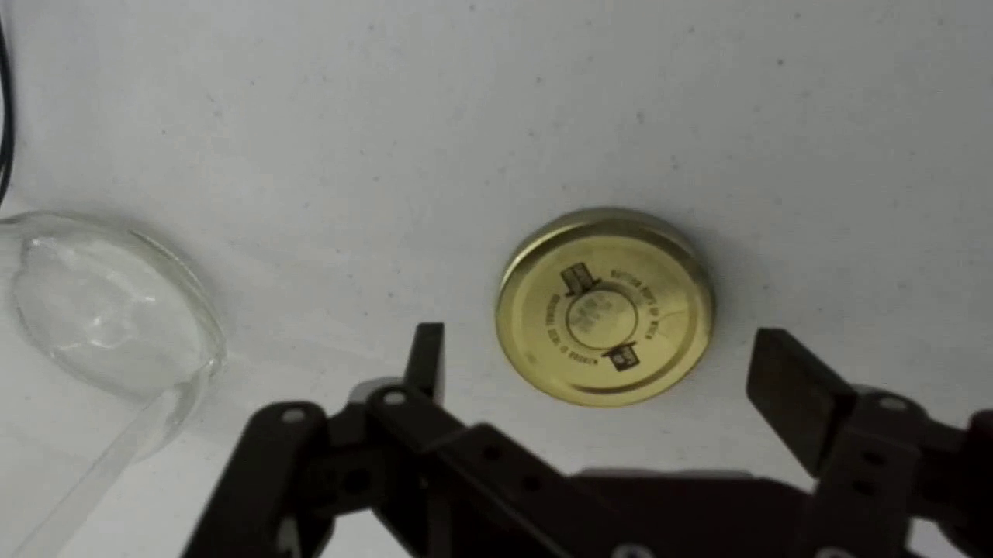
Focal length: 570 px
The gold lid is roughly 2.6 in across.
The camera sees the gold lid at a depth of 6.9 in.
